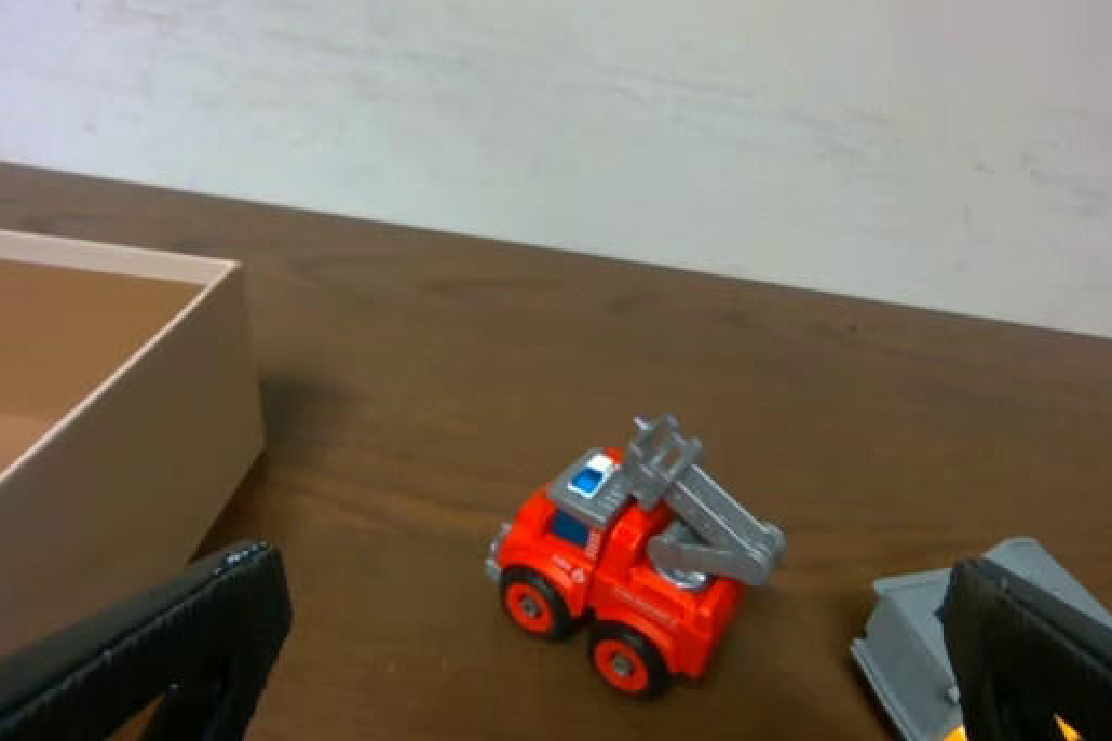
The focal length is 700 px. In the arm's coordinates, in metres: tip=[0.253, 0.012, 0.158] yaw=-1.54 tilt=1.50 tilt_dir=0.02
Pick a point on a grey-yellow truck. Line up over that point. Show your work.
Grey-yellow truck: pixel (914, 636)
Going straight down, the gripper lands: below the picture
Gap right in the picture ~ 0.114 m
Gap up in the picture ~ 0.094 m
Picture right, in the arm's axes = (cos(yaw), sin(yaw)) = (cos(-1.54), sin(-1.54)) = (0.031, -1.000)
Picture up, in the arm's axes = (-sin(yaw), cos(yaw)) = (1.000, 0.031)
Move = gap right * picture right + gap up * picture up = 0.114 * (0.031, -1.000) + 0.094 * (1.000, 0.031) = (0.098, -0.111) m
Target = tip + move = (0.253, 0.012) + (0.098, -0.111) = (0.351, -0.099) m
Distance to move = sqrt(0.098**2 + (-0.111)**2) = 0.148 m
Lined up before the move (within 0.02 m)? 0.148 >= 0.02, so no
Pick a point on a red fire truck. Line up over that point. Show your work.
Red fire truck: pixel (627, 558)
Going straight down, the gripper lands: below the picture
Gap right in the picture ~ 0.016 m
Gap up in the picture ~ 0.119 m
Picture right, in the arm's axes = (cos(yaw), sin(yaw)) = (cos(-1.54), sin(-1.54)) = (0.031, -1.000)
Picture up, in the arm's axes = (-sin(yaw), cos(yaw)) = (1.000, 0.031)
Move = gap right * picture right + gap up * picture up = 0.016 * (0.031, -1.000) + 0.119 * (1.000, 0.031) = (0.119, -0.012) m
Target = tip + move = (0.253, 0.012) + (0.119, -0.012) = (0.372, 0.000) m
Distance to move = sqrt(0.119**2 + (-0.012)**2) = 0.120 m
Lined up before the move (within 0.02 m)? 0.120 >= 0.02, so no
